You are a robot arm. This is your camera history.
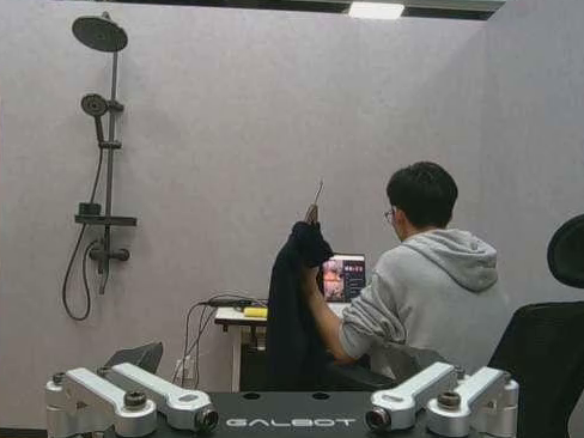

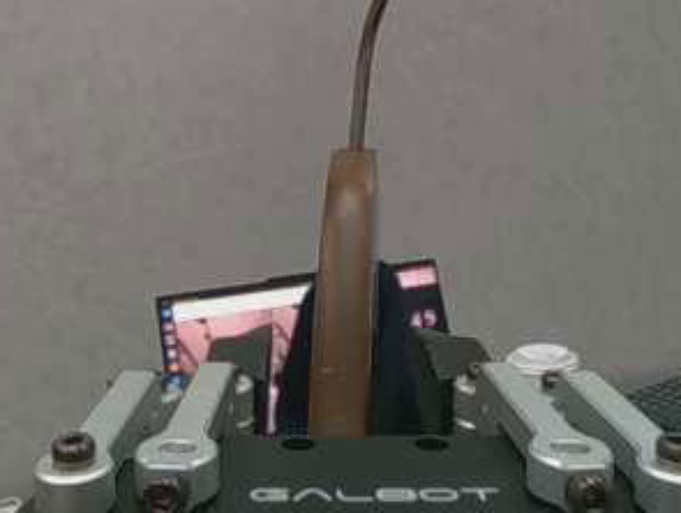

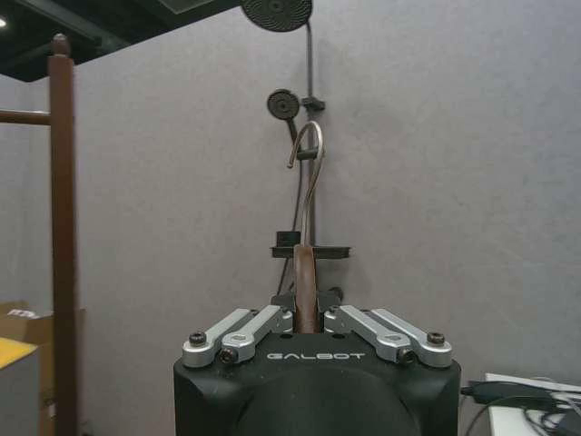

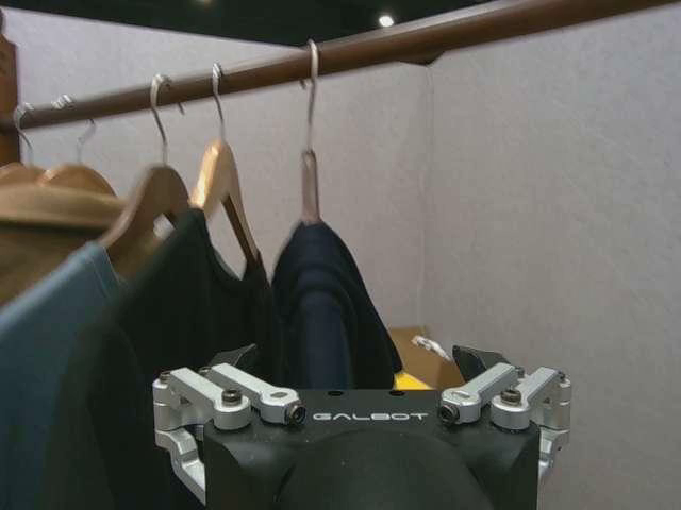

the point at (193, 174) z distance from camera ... 1.3 meters.
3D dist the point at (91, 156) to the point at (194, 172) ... 0.3 meters.
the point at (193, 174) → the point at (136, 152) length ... 0.2 meters.
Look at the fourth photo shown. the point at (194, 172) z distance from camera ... 1.3 meters.
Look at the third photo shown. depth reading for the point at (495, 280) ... 0.8 meters.
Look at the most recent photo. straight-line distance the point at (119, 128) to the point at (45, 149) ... 0.2 meters.
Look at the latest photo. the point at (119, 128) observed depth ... 1.3 meters.
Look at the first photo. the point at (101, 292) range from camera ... 2.1 meters.
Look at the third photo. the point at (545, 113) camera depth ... 0.8 meters.
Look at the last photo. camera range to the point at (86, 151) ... 1.3 meters.
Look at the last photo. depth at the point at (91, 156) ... 1.3 meters.
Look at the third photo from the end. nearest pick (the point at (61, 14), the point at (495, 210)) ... The point at (61, 14).
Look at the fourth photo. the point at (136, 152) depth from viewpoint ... 1.3 meters.
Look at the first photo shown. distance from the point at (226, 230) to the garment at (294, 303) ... 1.1 meters.
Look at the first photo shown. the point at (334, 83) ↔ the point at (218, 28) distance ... 0.6 meters.
